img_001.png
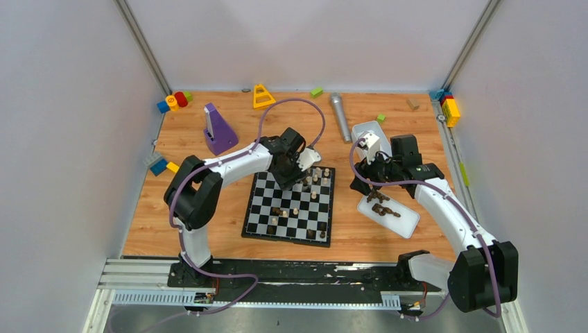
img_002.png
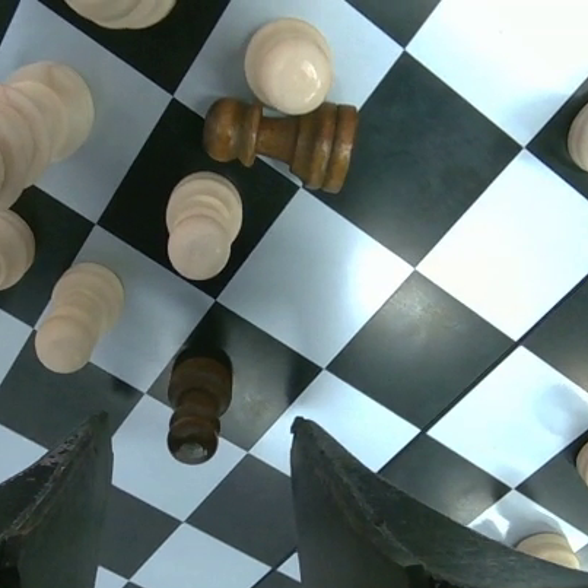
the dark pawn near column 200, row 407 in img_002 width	1.3 centimeters
